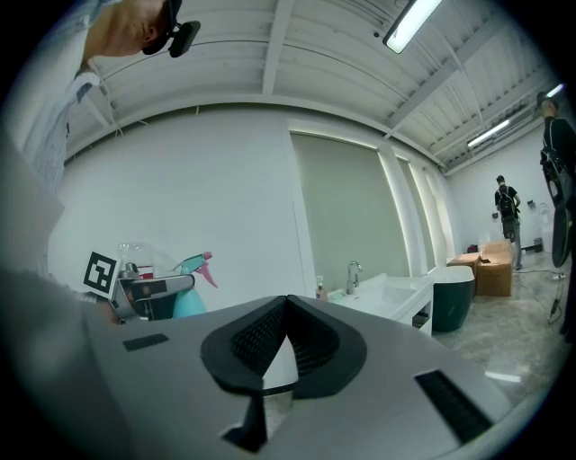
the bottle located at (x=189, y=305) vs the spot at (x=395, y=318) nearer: the bottle located at (x=189, y=305)
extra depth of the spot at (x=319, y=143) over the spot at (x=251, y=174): 20.4 in
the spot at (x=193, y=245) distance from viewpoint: 32.0 in
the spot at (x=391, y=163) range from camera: 68.1 in
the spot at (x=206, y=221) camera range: 34.3 in
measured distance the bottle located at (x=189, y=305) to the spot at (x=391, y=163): 104.7 in
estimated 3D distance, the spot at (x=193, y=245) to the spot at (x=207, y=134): 41.1 in
